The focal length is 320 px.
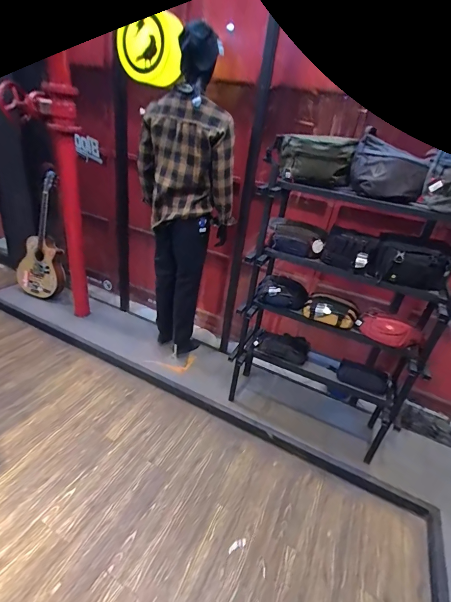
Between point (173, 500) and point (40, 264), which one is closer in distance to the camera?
point (173, 500)

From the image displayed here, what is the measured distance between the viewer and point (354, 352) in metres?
2.404

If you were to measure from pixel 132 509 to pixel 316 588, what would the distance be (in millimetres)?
834

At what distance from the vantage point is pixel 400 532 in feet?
4.964

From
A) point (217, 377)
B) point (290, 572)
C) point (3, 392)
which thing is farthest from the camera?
point (217, 377)

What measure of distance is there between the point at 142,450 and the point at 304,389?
1.054m

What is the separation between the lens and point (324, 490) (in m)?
1.651

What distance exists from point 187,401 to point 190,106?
1.638m

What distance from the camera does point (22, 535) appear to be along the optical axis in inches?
51.86

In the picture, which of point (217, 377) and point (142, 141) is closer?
point (142, 141)

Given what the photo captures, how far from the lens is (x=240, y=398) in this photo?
204.0 centimetres

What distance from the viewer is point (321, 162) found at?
53.51 inches

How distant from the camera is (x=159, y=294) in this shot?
2.100 metres

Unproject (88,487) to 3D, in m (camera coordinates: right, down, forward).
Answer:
(-0.638, 0.868, 1.510)

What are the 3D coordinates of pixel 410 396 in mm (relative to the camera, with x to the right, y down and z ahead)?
(1313, 680, 2303)

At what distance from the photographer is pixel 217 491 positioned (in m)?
1.585

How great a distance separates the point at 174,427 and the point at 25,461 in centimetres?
73.5

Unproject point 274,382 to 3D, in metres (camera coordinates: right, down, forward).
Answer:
(0.318, 0.529, 2.115)

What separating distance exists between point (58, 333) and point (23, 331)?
0.243 m

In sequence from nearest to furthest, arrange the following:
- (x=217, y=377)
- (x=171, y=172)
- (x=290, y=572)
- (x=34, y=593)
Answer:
(x=34, y=593) < (x=290, y=572) < (x=171, y=172) < (x=217, y=377)

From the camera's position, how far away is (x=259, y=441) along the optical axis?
1842mm

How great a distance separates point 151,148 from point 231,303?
1.129 meters

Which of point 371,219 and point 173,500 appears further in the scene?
point 371,219
